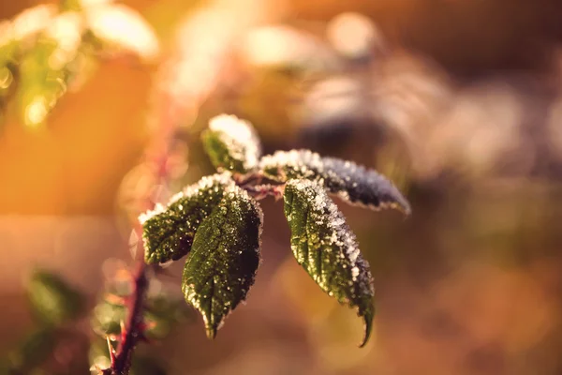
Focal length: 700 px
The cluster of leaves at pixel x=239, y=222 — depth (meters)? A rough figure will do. 0.18 meters
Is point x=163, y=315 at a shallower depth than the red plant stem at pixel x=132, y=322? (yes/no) no
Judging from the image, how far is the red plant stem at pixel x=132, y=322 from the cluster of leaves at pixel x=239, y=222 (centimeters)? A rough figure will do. 4 centimeters
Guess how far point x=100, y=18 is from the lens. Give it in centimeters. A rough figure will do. 28 centimeters
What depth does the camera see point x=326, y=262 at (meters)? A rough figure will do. 0.17 meters
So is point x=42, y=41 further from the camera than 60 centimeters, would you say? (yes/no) no
